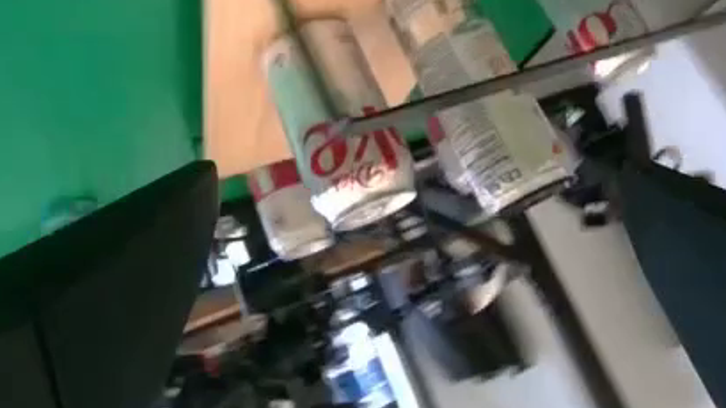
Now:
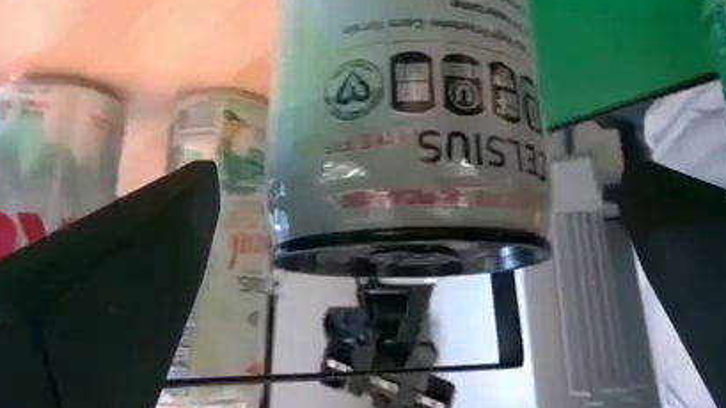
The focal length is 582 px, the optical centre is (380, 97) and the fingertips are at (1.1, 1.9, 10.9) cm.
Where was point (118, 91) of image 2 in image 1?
[337, 15]
